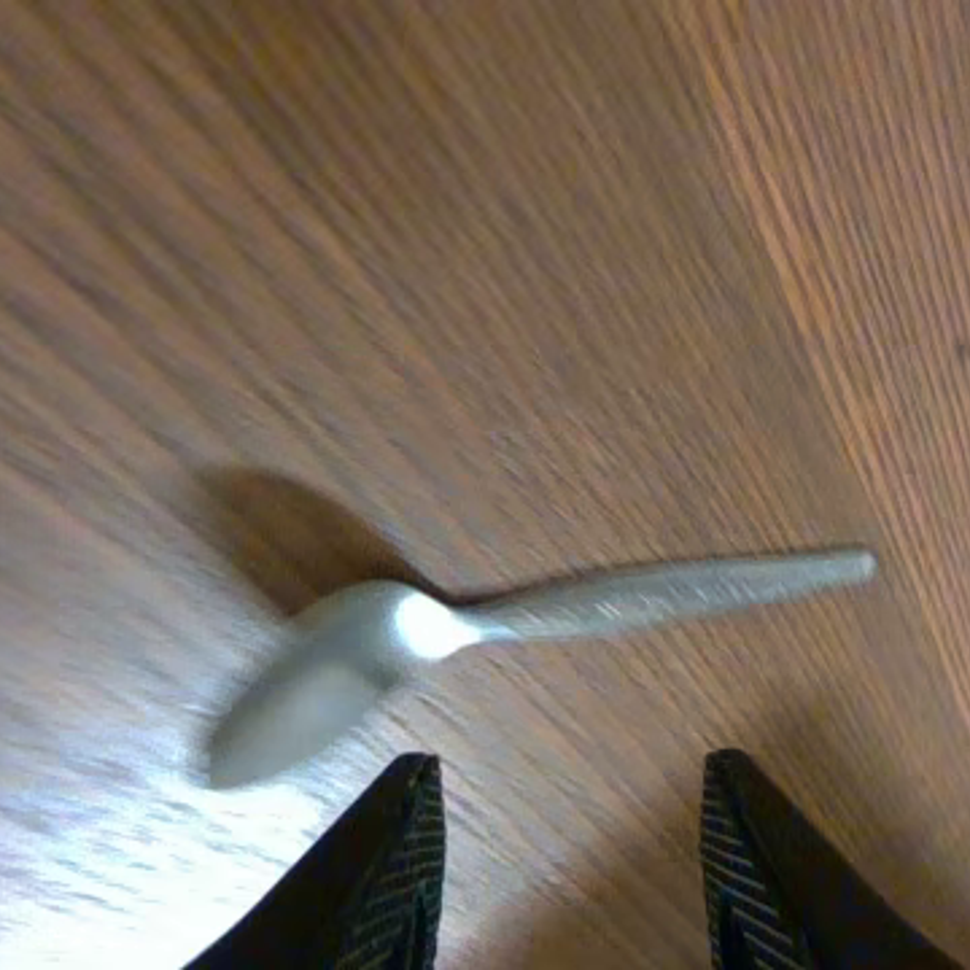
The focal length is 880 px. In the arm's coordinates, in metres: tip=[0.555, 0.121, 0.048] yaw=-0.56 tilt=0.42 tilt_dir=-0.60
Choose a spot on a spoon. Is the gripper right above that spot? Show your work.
Spoon: at (381, 631)
Where the gripper would land: (433, 551)
Gap right in the image: about -0.010 m
Gap up in the image: about -0.014 m
Image right, in the arm's axes = (cos(yaw), sin(yaw)) = (cos(-0.56), sin(-0.56)) = (0.847, -0.531)
Image up, in the arm's axes = (-sin(yaw), cos(yaw)) = (0.531, 0.847)
Move = gap right * image right + gap up * image up = -0.010 * (0.847, -0.531) + (-0.014) * (0.531, 0.847) = (-0.016, -0.007) m
Goal = tip + move = (0.555, 0.121) + (-0.016, -0.007) = (0.539, 0.114) m
Distance to move = sqrt((-0.016)^2 + (-0.007)^2) = 0.017 m
Lined up (within 0.02 m)? 0.017 < 0.02, so yes
